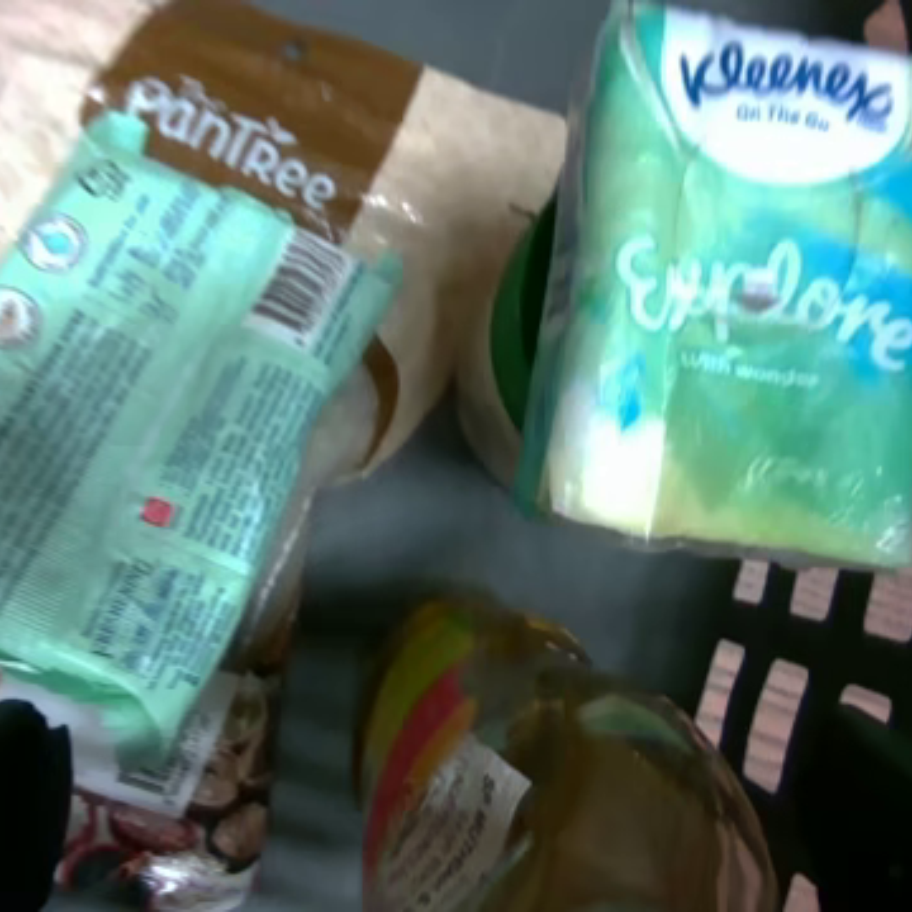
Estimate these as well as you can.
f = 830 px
Carrying the bottle at pixel [551, 794] to the teal packet at pixel [51, 535] means a horizontal move to the left in the frame.
Distance to the camera of the teal packet at pixel [51, 535], compared with the bottle at pixel [551, 794]: farther.
In image terms, the vertical direction the teal packet at pixel [51, 535] must move to reach the bottle at pixel [551, 794] is down.
